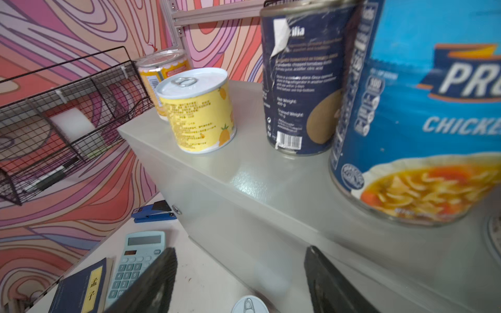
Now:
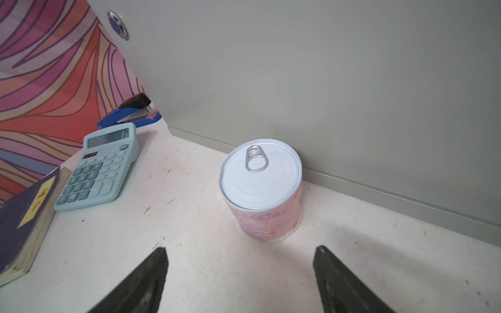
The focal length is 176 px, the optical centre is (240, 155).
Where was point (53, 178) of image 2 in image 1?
[100, 267]
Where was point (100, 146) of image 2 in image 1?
[138, 245]
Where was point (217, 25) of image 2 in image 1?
[237, 257]
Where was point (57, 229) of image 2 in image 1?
out of view
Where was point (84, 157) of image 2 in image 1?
[125, 253]
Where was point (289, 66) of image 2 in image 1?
[268, 287]
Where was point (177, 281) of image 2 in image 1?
out of view
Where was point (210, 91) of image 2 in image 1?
[227, 258]
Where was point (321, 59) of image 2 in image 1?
[280, 296]
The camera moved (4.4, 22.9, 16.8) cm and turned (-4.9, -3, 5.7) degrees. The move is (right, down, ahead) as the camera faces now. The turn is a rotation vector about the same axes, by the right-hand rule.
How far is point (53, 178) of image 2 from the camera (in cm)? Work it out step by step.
Match in image 1: (100, 267)
Lens distortion: small, but non-square pixels can throw off triangulation
Estimated depth ~ 33.5 cm
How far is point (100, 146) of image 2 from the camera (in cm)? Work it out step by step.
Match in image 1: (138, 245)
Lens distortion: small, but non-square pixels can throw off triangulation
Estimated depth ~ 34.0 cm
